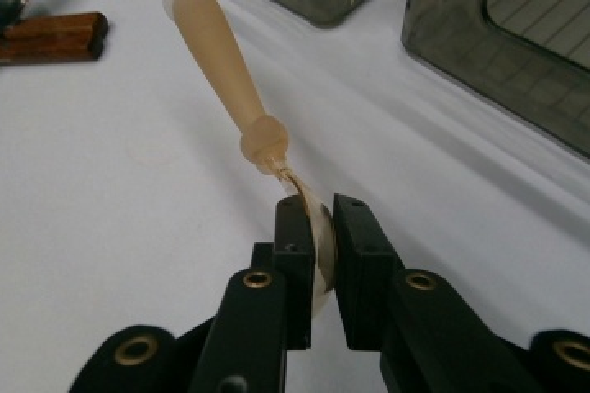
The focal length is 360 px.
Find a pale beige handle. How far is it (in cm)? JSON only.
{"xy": [228, 66], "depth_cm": 11.8}
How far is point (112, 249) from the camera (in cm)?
14.8
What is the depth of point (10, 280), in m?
0.150
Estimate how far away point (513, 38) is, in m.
0.121
